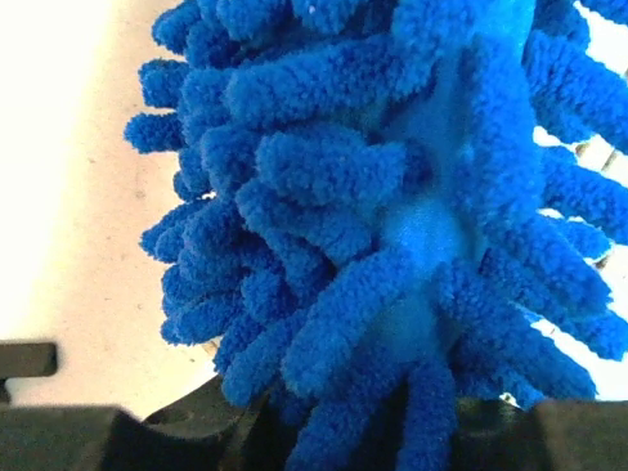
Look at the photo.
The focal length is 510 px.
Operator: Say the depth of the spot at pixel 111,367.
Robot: The spot at pixel 111,367 sits about 0.317m away.
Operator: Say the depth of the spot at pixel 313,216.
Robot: The spot at pixel 313,216 sits about 0.084m away.
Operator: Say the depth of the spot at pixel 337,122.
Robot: The spot at pixel 337,122 sits about 0.086m away.
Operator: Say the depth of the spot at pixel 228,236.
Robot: The spot at pixel 228,236 sits about 0.098m away.
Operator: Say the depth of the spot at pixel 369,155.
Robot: The spot at pixel 369,155 sits about 0.080m away.
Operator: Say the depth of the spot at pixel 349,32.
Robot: The spot at pixel 349,32 sits about 0.084m away.
